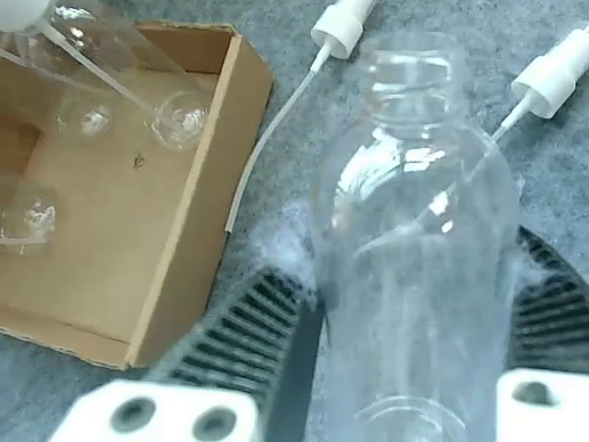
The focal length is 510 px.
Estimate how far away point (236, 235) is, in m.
0.254
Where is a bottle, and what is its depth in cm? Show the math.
Pixel: (70, 37)
Edge pixels: (77, 82), (117, 15)
Apparent size = √((117 − 77)² + (82 − 15)²) = 78 px
Real size ≈ 3.4 cm
Depth = focal length × real size / apparent size = 510 × 3.4 / 78 = 22.2 cm
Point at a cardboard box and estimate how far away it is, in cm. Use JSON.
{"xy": [120, 283], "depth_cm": 26.1}
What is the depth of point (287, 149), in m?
0.263
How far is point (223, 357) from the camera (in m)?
0.092
